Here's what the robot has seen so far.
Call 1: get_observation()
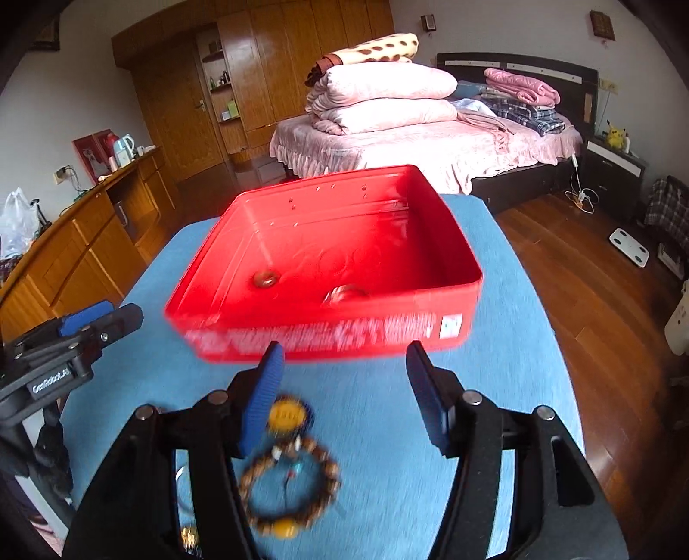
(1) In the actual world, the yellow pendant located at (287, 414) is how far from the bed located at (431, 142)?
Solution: 101 cm.
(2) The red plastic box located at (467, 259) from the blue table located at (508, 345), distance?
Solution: 8 cm.
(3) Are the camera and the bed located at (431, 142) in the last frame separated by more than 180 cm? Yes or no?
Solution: No.
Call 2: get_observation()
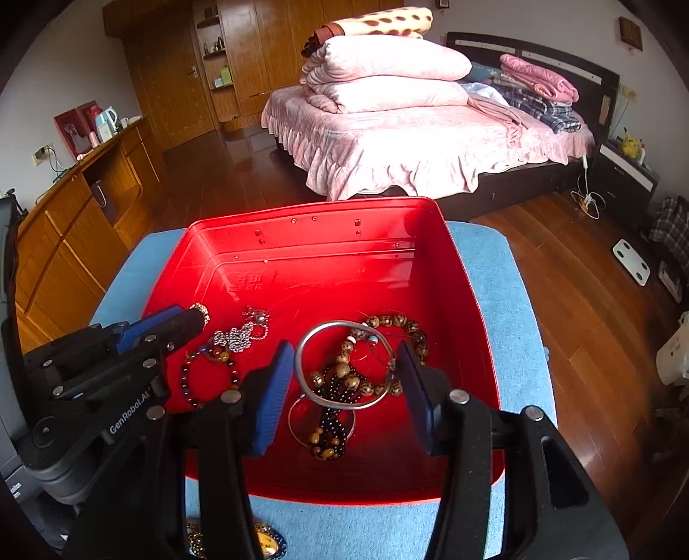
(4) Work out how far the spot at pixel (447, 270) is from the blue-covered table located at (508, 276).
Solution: 11 cm.
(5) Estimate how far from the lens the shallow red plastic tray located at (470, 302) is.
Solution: 16 cm.
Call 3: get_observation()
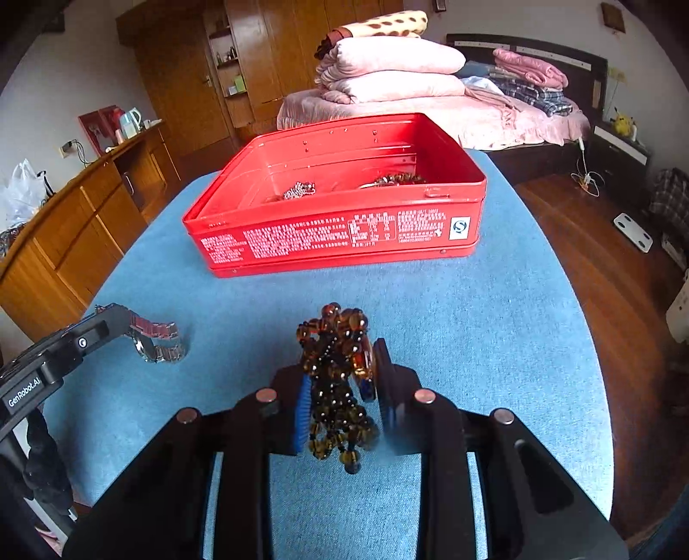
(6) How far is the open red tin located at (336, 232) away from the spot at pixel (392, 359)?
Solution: 10 cm.
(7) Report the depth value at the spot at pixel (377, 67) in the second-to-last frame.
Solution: 71 cm.
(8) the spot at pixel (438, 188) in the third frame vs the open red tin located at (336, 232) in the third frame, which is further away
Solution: The open red tin located at (336, 232) in the third frame.
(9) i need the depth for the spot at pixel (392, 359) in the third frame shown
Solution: 16 cm.
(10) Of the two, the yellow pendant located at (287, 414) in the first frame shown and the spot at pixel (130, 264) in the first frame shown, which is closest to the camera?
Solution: The yellow pendant located at (287, 414) in the first frame shown.
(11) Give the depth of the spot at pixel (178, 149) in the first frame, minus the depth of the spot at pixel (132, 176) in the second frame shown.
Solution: 159 cm.
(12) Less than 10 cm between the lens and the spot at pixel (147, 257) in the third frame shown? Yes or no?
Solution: No.
